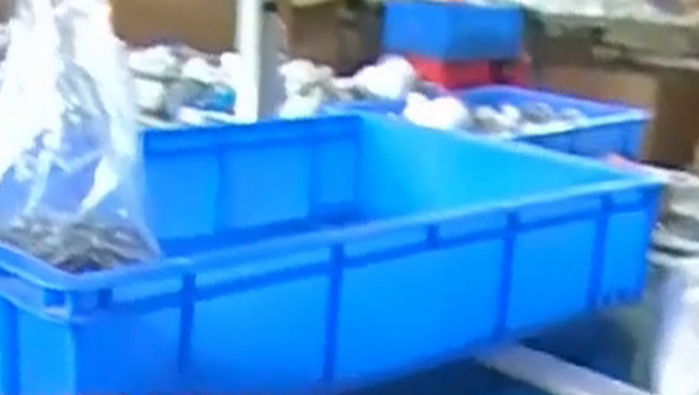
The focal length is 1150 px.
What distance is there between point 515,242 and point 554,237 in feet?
0.266

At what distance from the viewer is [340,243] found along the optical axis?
762mm

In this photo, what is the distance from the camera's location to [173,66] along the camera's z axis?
6.963 ft

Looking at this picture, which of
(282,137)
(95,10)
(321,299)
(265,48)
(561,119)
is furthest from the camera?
(265,48)

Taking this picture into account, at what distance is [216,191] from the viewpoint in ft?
4.181

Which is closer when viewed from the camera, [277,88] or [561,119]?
[561,119]

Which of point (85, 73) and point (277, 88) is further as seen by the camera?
point (277, 88)

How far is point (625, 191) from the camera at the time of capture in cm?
95.0

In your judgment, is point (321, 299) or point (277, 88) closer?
point (321, 299)

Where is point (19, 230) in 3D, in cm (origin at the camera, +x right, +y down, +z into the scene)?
(-26.3, 2.7, 92.7)

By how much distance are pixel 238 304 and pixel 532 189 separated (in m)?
0.325

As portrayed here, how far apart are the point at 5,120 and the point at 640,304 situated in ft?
1.833

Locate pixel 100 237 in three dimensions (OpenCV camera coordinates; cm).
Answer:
(-19.3, 3.1, 90.1)

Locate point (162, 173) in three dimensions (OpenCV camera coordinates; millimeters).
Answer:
(-202, -26, 1258)

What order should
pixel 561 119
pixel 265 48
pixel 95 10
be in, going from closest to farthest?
pixel 95 10 → pixel 561 119 → pixel 265 48

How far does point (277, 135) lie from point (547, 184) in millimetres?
369

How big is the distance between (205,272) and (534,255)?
0.330 metres

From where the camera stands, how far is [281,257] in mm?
745

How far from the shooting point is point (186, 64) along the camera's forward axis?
6.826 feet

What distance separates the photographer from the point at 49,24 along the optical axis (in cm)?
88.7

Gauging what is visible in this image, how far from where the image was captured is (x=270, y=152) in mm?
1252

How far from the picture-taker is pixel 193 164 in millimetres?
1251

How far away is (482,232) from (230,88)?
115.5cm
